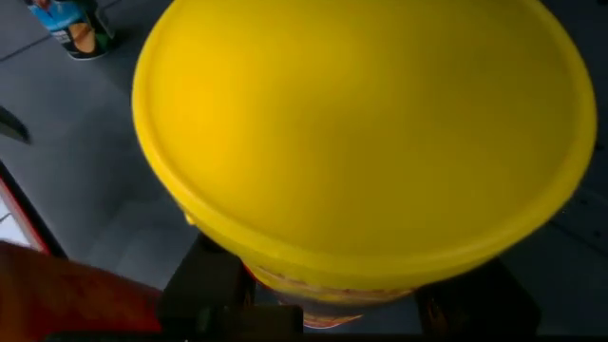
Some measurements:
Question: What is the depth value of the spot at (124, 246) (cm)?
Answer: 25.2 centimetres.

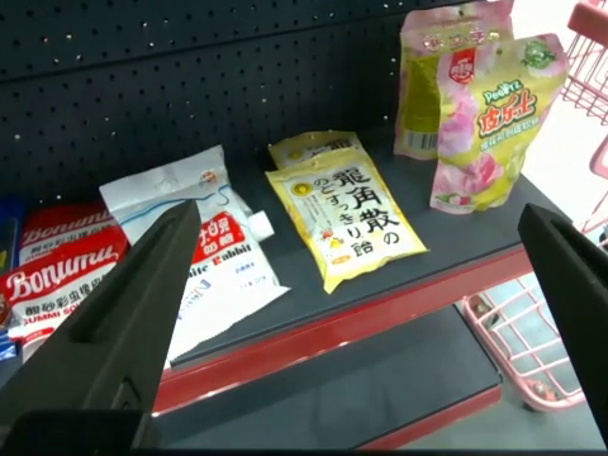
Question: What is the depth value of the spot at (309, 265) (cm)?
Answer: 47.4 centimetres.

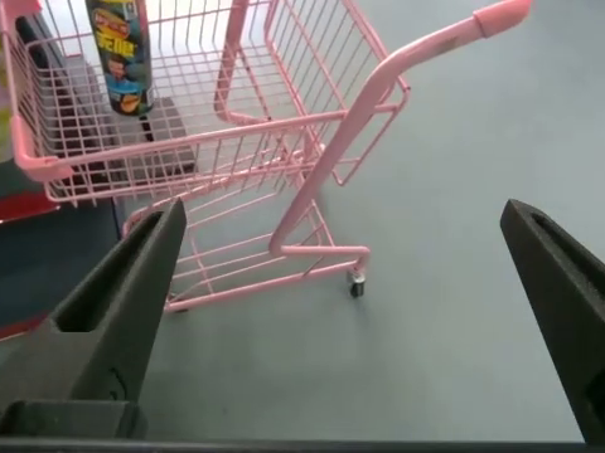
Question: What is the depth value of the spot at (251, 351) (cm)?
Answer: 110.7 centimetres.

